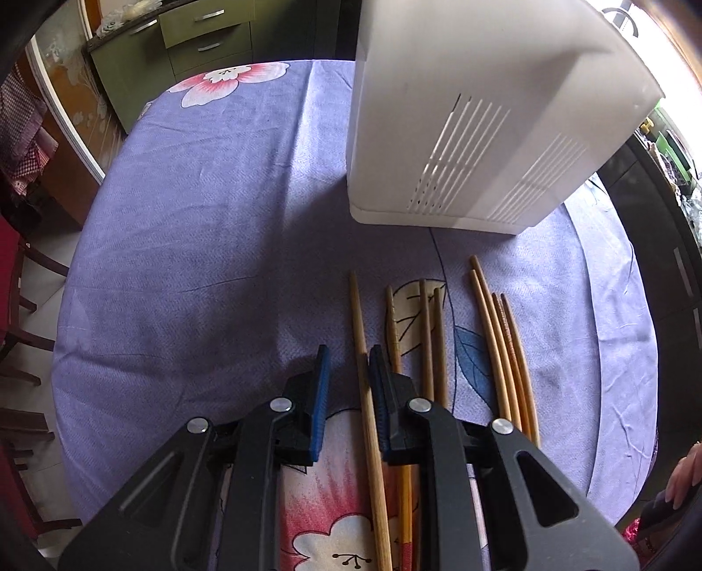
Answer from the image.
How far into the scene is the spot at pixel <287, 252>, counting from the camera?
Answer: I'd say 146 mm.
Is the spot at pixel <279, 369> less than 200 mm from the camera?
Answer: Yes.
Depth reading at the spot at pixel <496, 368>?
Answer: 132 mm or so.
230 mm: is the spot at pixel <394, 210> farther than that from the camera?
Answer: No.
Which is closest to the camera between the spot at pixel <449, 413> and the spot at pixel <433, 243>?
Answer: The spot at pixel <449, 413> is closer to the camera.
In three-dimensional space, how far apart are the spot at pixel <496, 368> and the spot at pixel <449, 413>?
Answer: Estimated: 81 mm.
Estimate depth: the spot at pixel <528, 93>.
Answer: I'd estimate 61 mm.
